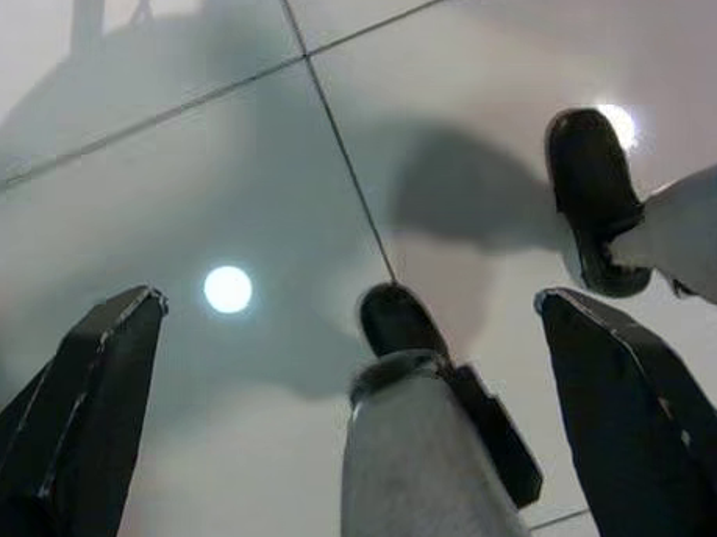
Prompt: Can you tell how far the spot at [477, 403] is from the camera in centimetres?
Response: 30.6

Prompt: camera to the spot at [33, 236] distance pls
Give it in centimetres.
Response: 63.7

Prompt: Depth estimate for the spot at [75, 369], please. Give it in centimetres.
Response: 7.8

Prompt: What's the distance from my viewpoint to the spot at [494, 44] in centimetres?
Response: 61.0

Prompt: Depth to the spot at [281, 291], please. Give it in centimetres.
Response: 65.2

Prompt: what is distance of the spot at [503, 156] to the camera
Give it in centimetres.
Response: 63.0

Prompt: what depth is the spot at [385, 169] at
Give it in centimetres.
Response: 61.8

